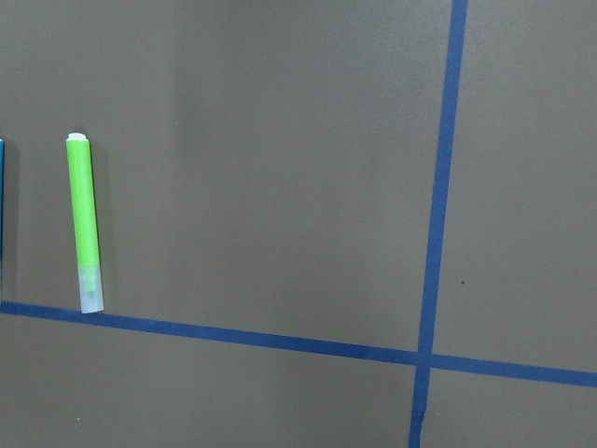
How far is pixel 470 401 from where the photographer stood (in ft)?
0.98

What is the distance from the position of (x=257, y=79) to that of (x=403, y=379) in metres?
0.24

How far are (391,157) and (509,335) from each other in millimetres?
147

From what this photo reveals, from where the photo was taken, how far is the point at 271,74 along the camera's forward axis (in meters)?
0.31

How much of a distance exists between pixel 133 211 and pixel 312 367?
0.18 meters

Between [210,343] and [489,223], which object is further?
[210,343]

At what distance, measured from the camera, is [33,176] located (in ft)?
1.10

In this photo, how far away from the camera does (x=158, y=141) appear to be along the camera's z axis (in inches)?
12.67

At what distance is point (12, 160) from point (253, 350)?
0.786 feet

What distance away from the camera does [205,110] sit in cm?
31.6

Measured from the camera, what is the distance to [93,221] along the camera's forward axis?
32.4 centimetres

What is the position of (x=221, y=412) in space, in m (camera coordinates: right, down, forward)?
(-0.058, 0.142, 0.323)

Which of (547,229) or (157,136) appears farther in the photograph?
(157,136)

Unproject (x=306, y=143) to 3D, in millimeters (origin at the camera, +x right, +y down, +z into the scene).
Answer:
(6, -57, 308)

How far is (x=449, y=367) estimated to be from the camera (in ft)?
0.99

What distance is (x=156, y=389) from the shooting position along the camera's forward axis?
0.33 m

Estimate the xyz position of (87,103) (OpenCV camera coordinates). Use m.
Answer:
(-0.161, -0.091, 0.328)

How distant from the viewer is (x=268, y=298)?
0.32 meters

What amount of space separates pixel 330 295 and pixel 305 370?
2.29 inches

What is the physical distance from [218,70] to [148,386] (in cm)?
24.4
